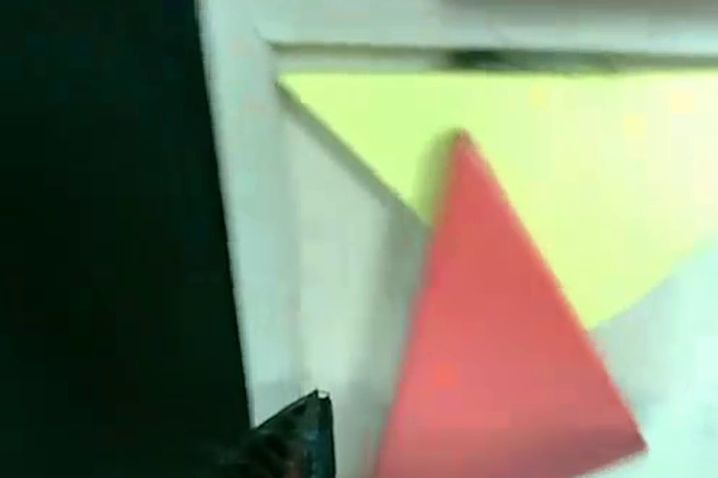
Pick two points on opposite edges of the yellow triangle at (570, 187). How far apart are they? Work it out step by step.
Actual span ≈ 4.0 cm
Endpoints: (569, 75), (571, 300)
Span in the image = √((571 - 569)² + (300 - 75)²) = 225 px
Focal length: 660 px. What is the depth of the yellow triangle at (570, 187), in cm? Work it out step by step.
Depth = focal length × actual span / span in the image = 660 × 4.0 / 225 = 11.7 cm
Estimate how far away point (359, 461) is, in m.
0.15
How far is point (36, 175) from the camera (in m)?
0.12
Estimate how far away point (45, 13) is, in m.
0.11
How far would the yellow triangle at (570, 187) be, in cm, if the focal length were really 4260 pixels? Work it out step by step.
Depth = focal length × actual span / span in the image = 4260 × 4.0 / 225 = 75.7 cm
